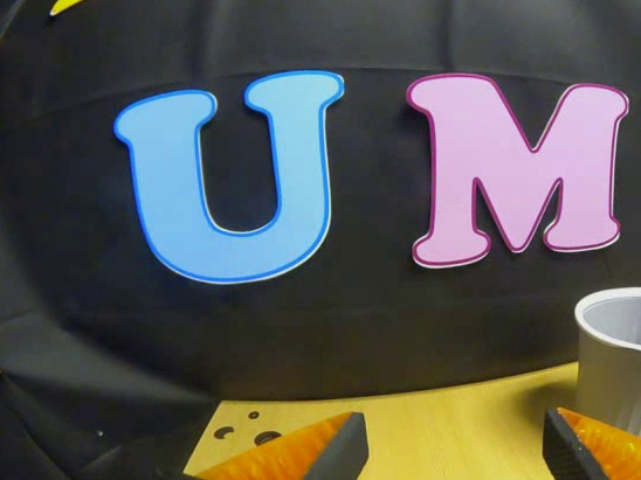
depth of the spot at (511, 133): 0.429 meters
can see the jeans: no
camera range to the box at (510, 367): no box in this image
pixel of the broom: no broom visible
